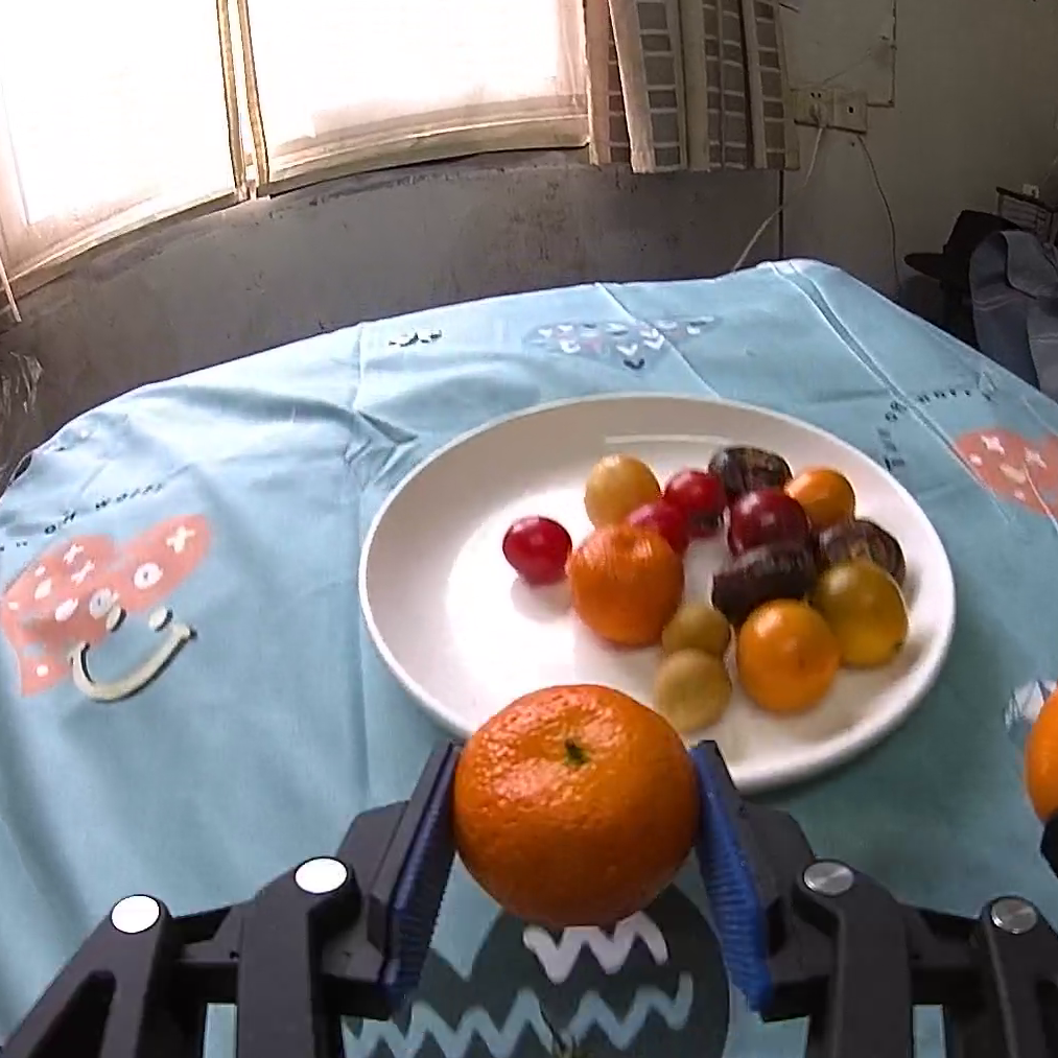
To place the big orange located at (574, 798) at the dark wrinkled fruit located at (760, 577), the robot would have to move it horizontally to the right in the image.
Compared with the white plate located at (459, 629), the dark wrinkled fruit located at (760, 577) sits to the right in the photo.
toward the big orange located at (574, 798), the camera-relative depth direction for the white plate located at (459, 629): closer
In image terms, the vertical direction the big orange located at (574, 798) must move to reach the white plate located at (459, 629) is up.
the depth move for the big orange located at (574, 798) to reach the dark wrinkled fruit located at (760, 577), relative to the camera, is farther
